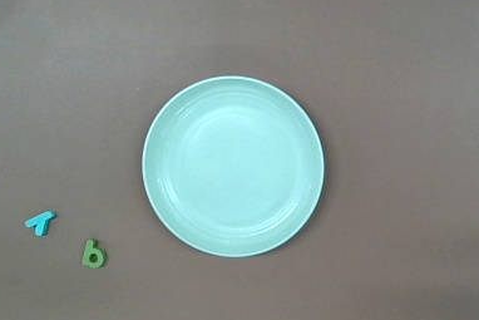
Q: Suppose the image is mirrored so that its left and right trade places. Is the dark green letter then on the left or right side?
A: right
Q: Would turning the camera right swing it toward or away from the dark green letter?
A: away from
